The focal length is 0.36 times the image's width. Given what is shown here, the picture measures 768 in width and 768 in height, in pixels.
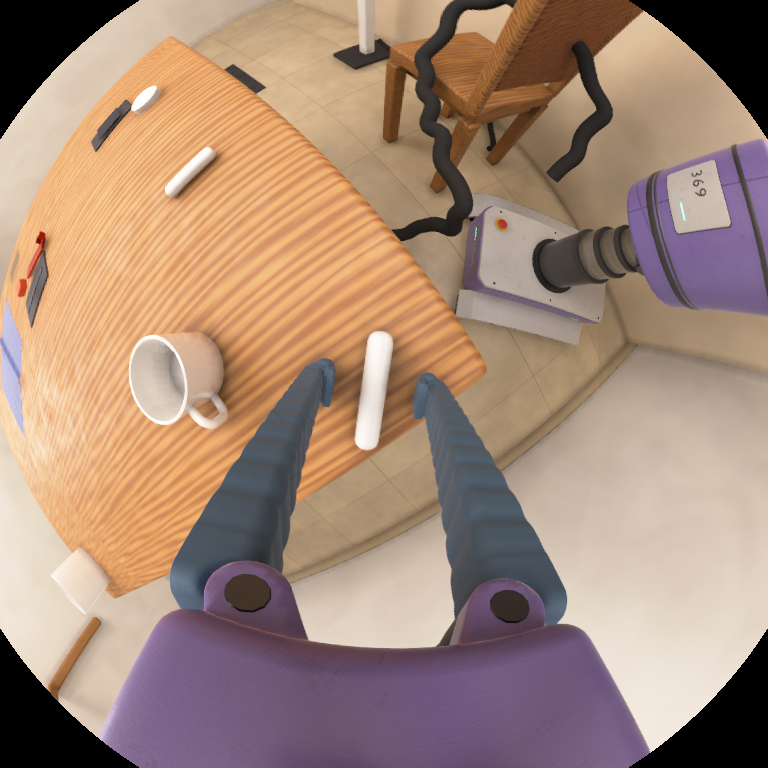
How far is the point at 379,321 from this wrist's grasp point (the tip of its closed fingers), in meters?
0.075

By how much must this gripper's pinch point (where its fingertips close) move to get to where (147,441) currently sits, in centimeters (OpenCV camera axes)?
(-38.3, 9.2, 2.7)

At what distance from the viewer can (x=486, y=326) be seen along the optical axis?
1.043 metres

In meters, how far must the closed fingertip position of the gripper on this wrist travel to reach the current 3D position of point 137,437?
0.420

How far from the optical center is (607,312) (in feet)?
3.396

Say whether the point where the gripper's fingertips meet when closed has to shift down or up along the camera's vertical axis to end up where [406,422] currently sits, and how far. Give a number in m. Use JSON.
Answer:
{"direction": "down", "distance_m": 0.043}

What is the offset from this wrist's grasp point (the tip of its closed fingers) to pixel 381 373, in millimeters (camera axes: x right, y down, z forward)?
(8, -15, -11)

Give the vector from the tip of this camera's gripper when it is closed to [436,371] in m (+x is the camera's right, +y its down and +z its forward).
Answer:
(0.072, -0.019, 0.016)

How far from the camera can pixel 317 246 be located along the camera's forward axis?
28.2 cm

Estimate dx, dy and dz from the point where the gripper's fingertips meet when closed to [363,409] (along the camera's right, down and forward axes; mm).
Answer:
(-12, 24, -1)

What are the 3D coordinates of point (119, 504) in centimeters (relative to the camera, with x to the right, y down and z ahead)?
(-59.0, 26.9, 36.4)

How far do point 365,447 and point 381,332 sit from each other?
5.19 inches

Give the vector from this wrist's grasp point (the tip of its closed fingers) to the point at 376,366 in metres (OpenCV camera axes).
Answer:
(0.002, -0.022, -0.014)

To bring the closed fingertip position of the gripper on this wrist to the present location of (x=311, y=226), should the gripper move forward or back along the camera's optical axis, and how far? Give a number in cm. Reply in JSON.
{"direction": "back", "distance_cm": 2.7}

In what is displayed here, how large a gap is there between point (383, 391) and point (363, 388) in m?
0.022

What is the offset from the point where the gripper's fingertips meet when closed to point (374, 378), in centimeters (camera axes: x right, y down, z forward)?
(0.0, -1.0, -1.1)

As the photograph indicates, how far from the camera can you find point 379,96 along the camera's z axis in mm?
776

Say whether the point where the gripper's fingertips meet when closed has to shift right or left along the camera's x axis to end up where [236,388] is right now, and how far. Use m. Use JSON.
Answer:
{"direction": "left", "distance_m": 0.178}

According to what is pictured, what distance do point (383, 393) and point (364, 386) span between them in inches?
0.88

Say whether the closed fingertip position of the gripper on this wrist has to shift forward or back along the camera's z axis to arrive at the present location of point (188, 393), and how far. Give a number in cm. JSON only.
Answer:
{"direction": "back", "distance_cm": 7.2}
